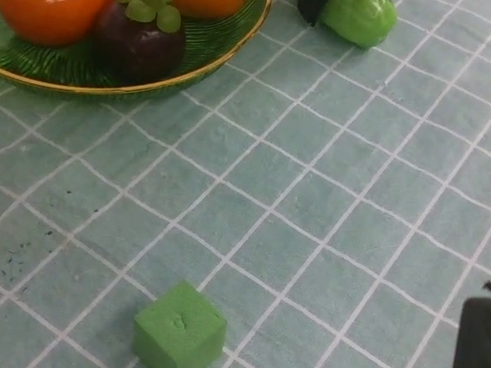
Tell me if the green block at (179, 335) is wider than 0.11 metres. No
